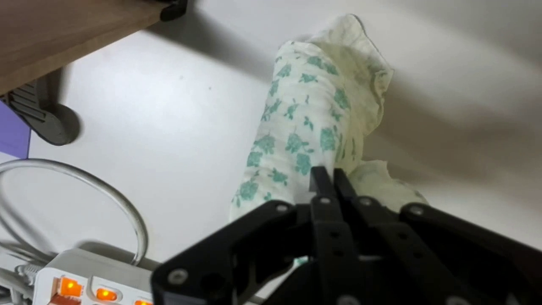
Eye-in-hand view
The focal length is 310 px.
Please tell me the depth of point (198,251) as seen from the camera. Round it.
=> 4 inches
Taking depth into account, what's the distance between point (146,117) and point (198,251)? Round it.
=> 11 inches
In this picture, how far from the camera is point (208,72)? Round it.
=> 12 inches
